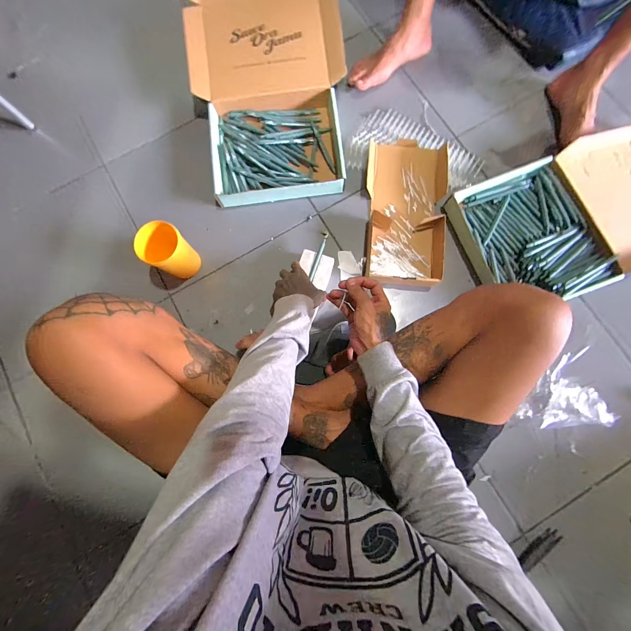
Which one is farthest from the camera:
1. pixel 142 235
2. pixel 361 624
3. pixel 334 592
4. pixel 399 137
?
pixel 399 137

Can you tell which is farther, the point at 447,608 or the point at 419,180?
the point at 419,180

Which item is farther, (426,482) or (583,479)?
(583,479)

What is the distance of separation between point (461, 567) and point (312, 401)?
11.03 inches

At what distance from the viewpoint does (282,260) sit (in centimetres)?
65.0

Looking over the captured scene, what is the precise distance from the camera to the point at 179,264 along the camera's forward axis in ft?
1.927

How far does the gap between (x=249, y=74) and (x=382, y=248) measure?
20.87 inches

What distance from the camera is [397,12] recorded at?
686 millimetres

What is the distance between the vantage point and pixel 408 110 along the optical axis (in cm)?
69.8

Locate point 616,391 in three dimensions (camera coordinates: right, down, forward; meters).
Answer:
(0.619, 0.157, 0.571)

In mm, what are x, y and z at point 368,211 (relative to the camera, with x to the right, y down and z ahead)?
(128, -250, 667)

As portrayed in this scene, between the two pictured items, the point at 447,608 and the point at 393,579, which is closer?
the point at 447,608

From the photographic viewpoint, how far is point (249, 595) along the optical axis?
20.0 cm

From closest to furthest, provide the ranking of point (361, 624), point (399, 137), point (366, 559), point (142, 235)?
point (361, 624) < point (366, 559) < point (142, 235) < point (399, 137)

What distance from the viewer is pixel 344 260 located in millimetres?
649

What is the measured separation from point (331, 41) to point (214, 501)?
0.916 meters

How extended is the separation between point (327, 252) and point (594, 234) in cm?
56.5

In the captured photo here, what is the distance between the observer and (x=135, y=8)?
1016 mm

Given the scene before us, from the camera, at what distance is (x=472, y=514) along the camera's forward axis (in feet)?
1.049

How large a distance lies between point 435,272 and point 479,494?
487 mm

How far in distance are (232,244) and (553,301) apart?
2.032 ft

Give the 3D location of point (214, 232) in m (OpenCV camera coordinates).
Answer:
(-0.246, -0.202, 0.675)

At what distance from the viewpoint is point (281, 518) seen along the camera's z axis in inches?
10.62
